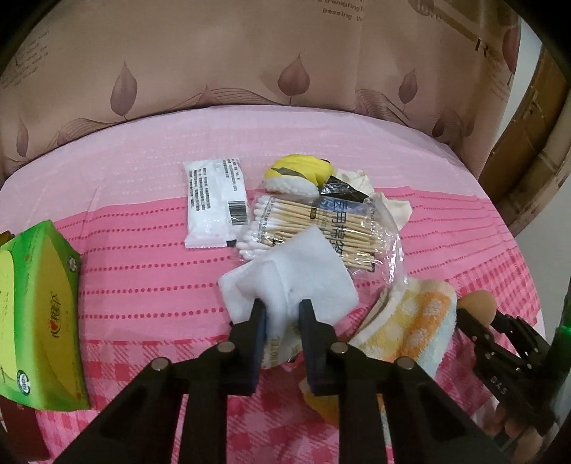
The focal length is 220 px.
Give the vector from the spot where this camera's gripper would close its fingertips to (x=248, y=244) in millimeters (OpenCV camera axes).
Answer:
(-21, -35, 11)

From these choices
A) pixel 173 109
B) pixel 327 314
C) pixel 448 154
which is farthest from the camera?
pixel 448 154

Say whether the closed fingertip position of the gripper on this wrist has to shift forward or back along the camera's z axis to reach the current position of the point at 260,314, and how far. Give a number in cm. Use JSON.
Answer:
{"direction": "back", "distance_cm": 3.3}

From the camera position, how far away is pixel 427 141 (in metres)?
0.339

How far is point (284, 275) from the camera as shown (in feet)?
0.359

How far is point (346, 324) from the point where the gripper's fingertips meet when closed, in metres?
0.047

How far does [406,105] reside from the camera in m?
0.317

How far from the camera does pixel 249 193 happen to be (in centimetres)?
18.5

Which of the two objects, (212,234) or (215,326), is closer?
(215,326)

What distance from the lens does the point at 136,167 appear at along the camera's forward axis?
0.191 metres

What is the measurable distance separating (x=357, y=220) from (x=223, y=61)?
294mm

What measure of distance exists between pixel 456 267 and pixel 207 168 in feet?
0.874

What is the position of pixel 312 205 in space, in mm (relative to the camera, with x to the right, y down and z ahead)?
(22, -27, 150)

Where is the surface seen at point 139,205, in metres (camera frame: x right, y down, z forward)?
(-0.129, -0.035, 0.164)

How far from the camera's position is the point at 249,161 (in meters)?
0.211

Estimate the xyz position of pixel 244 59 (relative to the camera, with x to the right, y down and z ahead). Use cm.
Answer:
(-5.4, -26.7, 22.8)

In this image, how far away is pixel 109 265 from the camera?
0.130 m

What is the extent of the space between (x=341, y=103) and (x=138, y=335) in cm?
41.3

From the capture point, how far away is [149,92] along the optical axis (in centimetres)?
23.0

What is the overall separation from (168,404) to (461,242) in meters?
0.300

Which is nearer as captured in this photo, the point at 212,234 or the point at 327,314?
the point at 327,314

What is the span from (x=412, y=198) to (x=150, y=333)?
28.3cm

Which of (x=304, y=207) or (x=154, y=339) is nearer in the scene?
(x=154, y=339)

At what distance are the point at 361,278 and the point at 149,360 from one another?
0.514 feet

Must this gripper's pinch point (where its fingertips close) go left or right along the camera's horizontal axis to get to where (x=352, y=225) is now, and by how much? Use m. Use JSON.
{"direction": "right", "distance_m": 0.048}

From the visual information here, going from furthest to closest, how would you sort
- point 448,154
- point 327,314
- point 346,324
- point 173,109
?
1. point 448,154
2. point 173,109
3. point 346,324
4. point 327,314

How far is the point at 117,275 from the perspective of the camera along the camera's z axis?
0.128m
